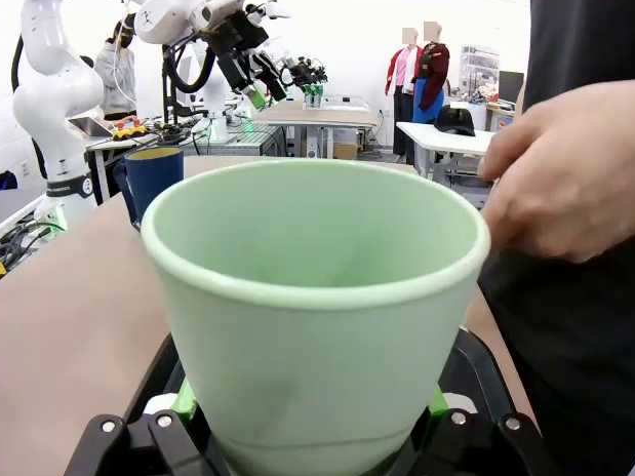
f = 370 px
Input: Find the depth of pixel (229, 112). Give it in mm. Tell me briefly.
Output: Looking through the camera, pixel (229, 112) is about 1894 mm away.
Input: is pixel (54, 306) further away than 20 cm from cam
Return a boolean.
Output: True
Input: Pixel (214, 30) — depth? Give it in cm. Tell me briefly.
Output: The camera is separated from pixel (214, 30) by 53.5 cm.
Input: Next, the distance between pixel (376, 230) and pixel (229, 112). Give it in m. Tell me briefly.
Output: The 3D distance between pixel (376, 230) and pixel (229, 112) comes to 1.959 m.
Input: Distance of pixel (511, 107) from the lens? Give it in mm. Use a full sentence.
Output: Relative to the camera, pixel (511, 107) sits at a depth of 3376 mm.
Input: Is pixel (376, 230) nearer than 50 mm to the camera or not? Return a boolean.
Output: False
